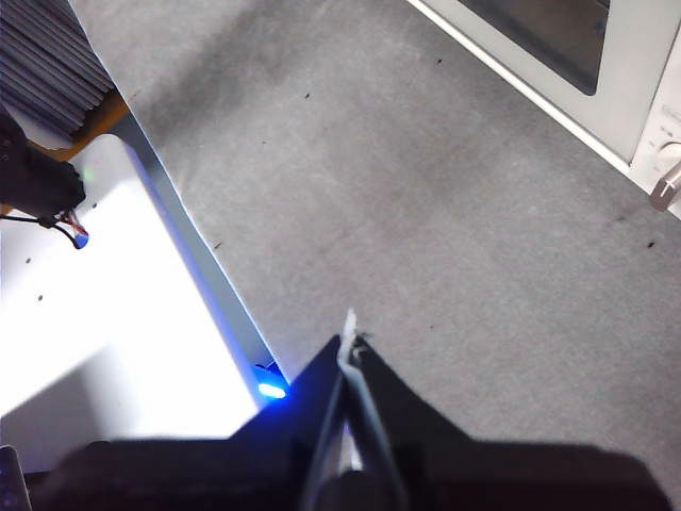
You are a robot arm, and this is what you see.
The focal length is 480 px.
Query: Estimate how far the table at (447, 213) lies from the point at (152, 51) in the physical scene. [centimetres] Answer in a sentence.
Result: The point at (152, 51) and the table at (447, 213) sit about 39.1 cm from each other.
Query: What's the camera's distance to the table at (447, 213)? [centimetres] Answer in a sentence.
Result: From the viewpoint of this photo, the table at (447, 213) is 36.3 cm away.
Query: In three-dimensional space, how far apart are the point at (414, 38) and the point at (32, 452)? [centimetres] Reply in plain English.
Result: Straight-line distance, the point at (414, 38) to the point at (32, 452): 49.9 cm.
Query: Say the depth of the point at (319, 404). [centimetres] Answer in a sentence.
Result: The camera is separated from the point at (319, 404) by 9.0 cm.
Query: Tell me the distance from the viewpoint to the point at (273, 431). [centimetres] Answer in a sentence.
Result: From the viewpoint of this photo, the point at (273, 431) is 8.0 cm away.
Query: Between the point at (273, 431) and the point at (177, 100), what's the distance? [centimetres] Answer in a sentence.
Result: From the point at (273, 431) to the point at (177, 100) it is 48.7 cm.
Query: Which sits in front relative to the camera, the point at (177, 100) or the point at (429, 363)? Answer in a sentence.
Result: Depth-wise, of the point at (177, 100) and the point at (429, 363), the nearer is the point at (429, 363).
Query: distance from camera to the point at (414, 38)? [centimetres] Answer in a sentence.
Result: From the viewpoint of this photo, the point at (414, 38) is 42.1 cm away.
